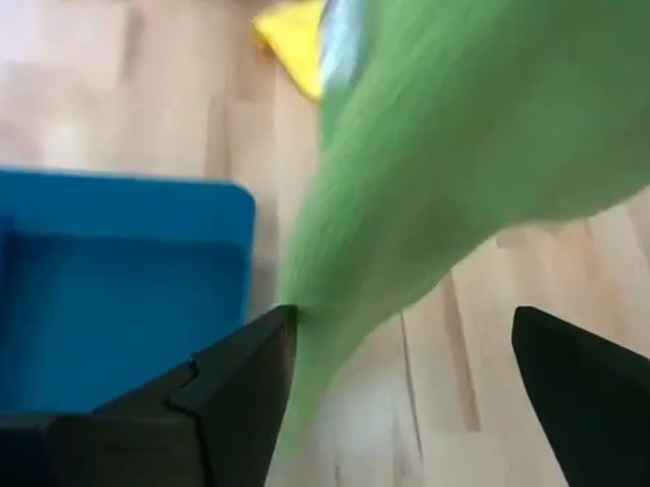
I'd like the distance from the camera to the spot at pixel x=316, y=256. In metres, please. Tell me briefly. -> Depth: 0.097 meters.
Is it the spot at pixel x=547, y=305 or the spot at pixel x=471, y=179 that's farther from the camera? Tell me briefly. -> The spot at pixel x=547, y=305 is the farther one.
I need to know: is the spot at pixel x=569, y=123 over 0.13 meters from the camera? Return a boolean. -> false
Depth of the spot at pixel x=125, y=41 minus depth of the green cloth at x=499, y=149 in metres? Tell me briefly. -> Roughly 0.332 meters.
